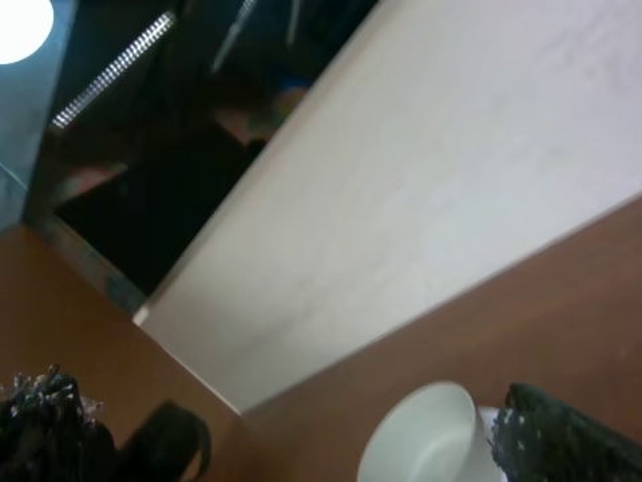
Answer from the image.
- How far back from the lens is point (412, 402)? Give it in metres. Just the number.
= 0.397
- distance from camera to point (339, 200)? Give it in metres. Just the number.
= 0.706
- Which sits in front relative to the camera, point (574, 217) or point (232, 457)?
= point (574, 217)
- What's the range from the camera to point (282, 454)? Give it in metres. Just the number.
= 0.739
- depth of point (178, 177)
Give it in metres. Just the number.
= 0.844
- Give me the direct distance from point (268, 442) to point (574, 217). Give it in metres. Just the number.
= 0.650
